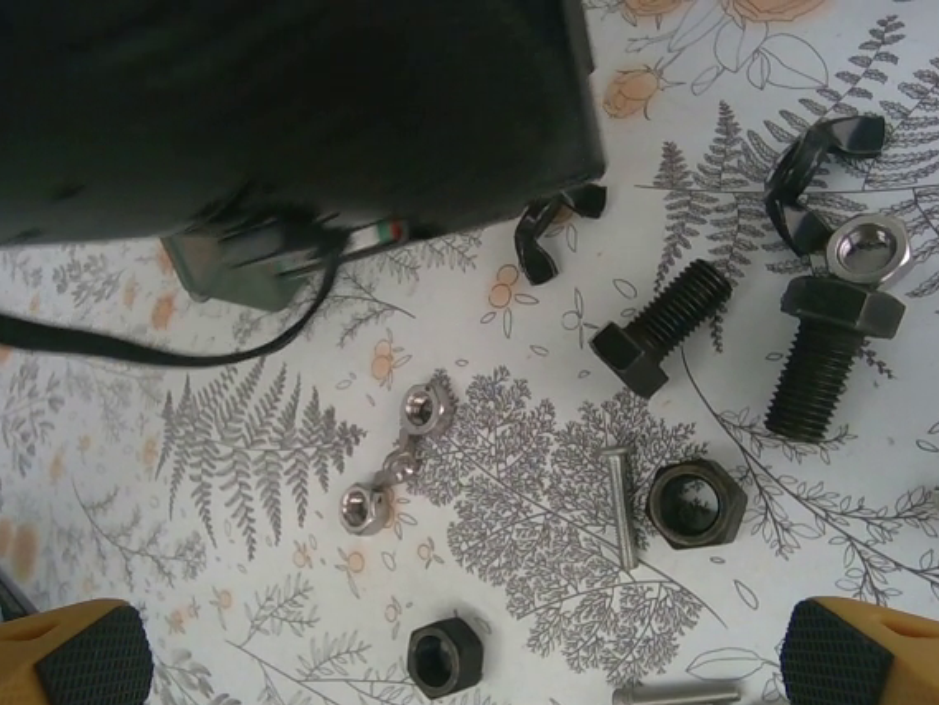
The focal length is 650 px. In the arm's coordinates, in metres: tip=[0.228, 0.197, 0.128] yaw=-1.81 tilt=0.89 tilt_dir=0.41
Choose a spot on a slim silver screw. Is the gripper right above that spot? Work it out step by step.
Slim silver screw: pixel (614, 454)
Going straight down, the gripper lands at: (708, 580)
Error right in the picture: about -0.022 m
Error up in the picture: about 0.037 m
Picture right, in the arm's axes = (cos(yaw), sin(yaw)) = (cos(-1.81), sin(-1.81)) = (-0.237, -0.972)
Picture up, in the arm's axes = (-sin(yaw), cos(yaw)) = (0.972, -0.237)
Move = error right * picture right + error up * picture up = -0.022 * (-0.237, -0.972) + 0.037 * (0.972, -0.237) = (0.041, 0.013) m
New position = tip + move = (0.228, 0.197) + (0.041, 0.013) = (0.269, 0.210) m
Length of the move = sqrt(0.041^2 + 0.013^2) = 0.043 m
Lined up (within 0.02 m)? 0.043 >= 0.02, so no
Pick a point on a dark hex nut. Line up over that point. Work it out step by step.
Dark hex nut: pixel (446, 651)
Going straight down, the gripper lands at: (708, 580)
Error right in the picture: about -0.092 m
Error up in the picture: about -0.028 m
Picture right, in the arm's axes = (cos(yaw), sin(yaw)) = (cos(-1.81), sin(-1.81)) = (-0.237, -0.972)
Picture up, in the arm's axes = (-sin(yaw), cos(yaw)) = (0.972, -0.237)
Move = error right * picture right + error up * picture up = -0.092 * (-0.237, -0.972) + (-0.028) * (0.972, -0.237) = (-0.005, 0.096) m
New position = tip + move = (0.228, 0.197) + (-0.005, 0.096) = (0.223, 0.293) m
Length of the move = sqrt((-0.005)^2 + 0.096^2) = 0.096 m
Already lined up (within 0.02 m)? 0.096 >= 0.02, so no
